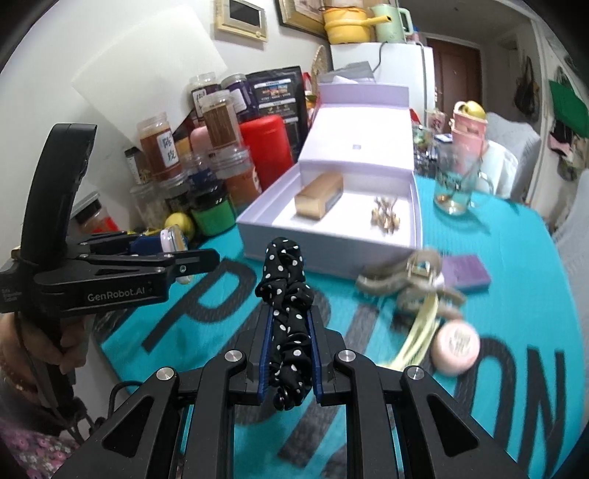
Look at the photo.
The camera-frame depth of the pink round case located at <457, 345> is 15 centimetres.
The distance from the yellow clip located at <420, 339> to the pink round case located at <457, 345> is 4 centimetres.
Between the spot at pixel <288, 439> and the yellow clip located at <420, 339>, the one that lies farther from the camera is the yellow clip located at <420, 339>.
